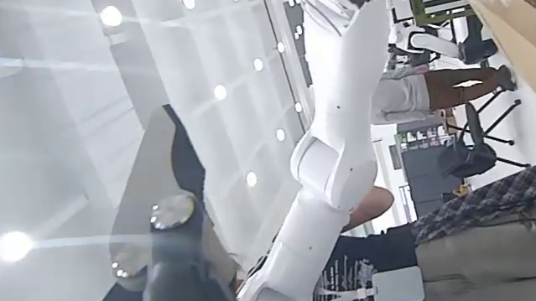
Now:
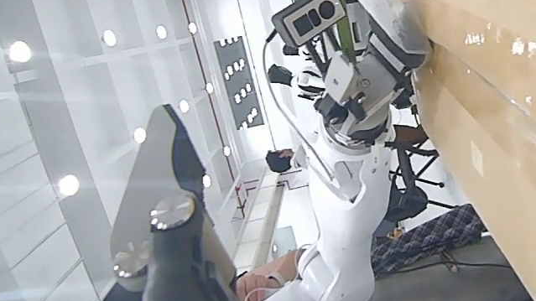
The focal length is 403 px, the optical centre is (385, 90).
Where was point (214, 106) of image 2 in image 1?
[285, 64]
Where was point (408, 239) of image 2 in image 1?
[483, 195]
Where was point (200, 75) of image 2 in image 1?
[271, 34]
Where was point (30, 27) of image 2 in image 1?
out of view
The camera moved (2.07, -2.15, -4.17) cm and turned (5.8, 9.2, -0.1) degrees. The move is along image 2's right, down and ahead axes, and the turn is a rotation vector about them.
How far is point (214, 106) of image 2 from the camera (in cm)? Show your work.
Match in image 1: (285, 64)
Lens distortion: small
Corrected for the turn = (285, 64) rotated by (-5.8, -9.2, 0.1) degrees = (213, 104)
Shift in y = 104 - 106 = -2 px, too small to triangulate
Depth: about 673.0 cm
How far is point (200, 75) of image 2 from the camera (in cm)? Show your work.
Match in image 1: (271, 34)
Lens distortion: small
Corrected for the turn = (271, 34) rotated by (-5.8, -9.2, 0.1) degrees = (199, 73)
Shift in y = 73 - 75 = -2 px, too small to triangulate
Depth: about 672.3 cm
